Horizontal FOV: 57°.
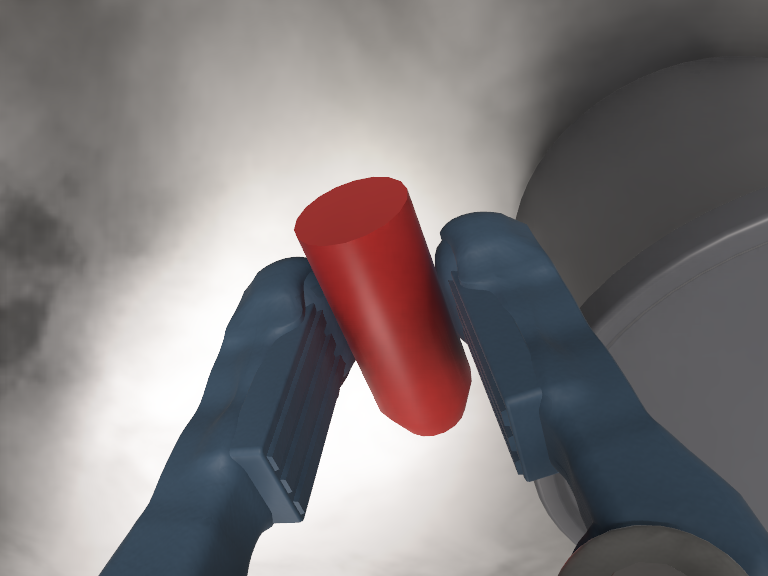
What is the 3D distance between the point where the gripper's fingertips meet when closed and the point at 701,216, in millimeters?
61

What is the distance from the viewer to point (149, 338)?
260 mm

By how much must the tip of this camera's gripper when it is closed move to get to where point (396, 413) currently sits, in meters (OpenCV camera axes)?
(0.000, 0.021, -0.003)

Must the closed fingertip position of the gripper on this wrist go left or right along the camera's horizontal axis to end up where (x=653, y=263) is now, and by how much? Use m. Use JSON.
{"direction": "right", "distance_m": 0.049}

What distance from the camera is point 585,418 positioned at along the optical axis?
8.1cm

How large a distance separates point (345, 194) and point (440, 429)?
0.045m

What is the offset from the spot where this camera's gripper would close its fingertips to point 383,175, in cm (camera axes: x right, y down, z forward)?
(-0.2, -3.5, 9.6)

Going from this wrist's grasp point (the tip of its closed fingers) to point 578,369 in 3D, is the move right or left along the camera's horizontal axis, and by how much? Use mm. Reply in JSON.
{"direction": "right", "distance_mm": 22}

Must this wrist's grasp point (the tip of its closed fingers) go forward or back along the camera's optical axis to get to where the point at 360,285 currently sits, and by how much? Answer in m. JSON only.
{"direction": "back", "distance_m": 0.021}

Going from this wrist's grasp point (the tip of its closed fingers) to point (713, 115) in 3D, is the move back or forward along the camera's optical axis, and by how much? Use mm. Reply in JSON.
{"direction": "forward", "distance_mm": 43}

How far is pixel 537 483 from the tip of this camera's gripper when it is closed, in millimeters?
73

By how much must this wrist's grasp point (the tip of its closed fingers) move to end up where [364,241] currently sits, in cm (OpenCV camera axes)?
(-0.5, -0.7, -2.5)

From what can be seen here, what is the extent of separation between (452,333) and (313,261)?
0.090ft

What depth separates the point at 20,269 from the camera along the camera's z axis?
24.2 cm

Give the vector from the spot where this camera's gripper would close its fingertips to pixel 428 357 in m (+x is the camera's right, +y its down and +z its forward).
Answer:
(0.005, 0.011, -0.011)

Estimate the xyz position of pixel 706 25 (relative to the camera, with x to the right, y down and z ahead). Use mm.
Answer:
(88, -71, 192)

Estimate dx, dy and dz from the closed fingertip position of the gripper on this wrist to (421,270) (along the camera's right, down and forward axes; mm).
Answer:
(4, -3, -17)

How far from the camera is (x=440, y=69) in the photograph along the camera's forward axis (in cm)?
19.9

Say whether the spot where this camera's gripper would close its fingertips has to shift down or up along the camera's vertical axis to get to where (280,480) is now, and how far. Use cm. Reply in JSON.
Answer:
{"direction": "down", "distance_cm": 2.5}

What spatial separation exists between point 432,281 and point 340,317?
0.050 feet
